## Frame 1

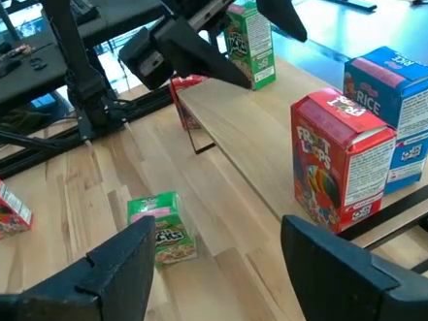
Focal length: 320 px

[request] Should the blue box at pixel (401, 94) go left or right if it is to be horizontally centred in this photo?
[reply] left
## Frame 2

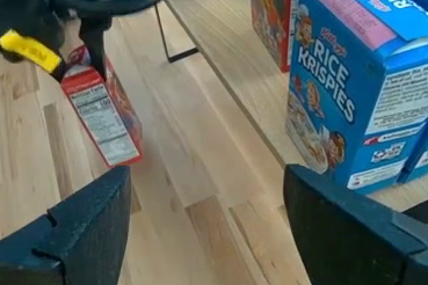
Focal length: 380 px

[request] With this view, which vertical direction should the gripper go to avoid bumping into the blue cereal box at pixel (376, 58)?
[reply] down
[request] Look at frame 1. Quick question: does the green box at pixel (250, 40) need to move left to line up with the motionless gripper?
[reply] yes
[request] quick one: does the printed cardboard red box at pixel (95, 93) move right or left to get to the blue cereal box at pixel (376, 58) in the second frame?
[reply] right
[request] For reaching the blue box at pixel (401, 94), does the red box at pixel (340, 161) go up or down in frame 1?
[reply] up
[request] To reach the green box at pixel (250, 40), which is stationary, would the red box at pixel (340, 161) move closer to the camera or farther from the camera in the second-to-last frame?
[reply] farther
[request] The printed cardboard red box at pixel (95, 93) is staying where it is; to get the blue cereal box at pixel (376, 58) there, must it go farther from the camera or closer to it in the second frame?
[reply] farther
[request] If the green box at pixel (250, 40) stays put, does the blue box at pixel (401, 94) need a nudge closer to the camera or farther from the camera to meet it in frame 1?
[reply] farther
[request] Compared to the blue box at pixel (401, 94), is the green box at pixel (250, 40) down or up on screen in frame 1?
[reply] up
